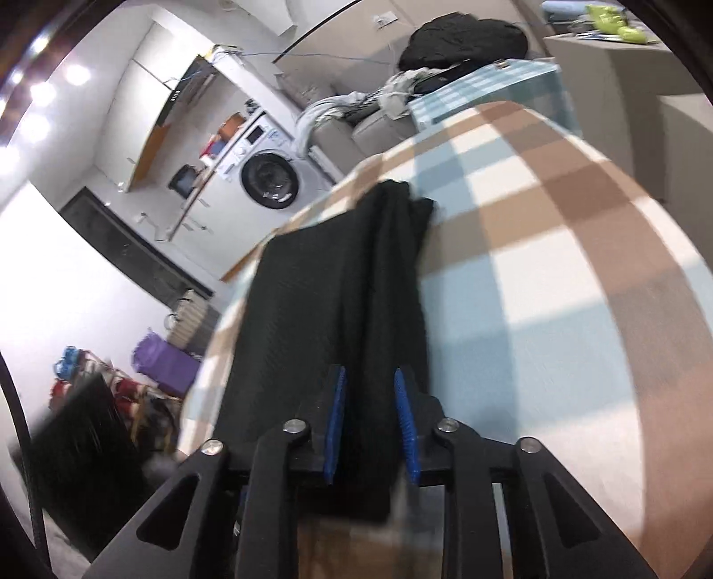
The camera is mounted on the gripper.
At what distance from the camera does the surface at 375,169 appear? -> That's 0.452 meters.
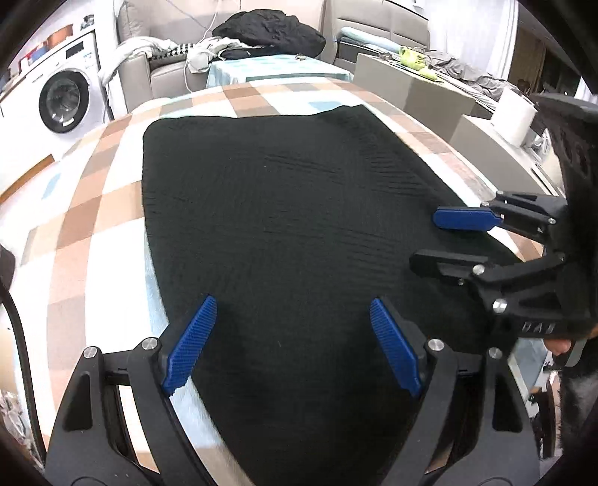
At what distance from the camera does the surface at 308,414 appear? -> That's 0.099 meters.
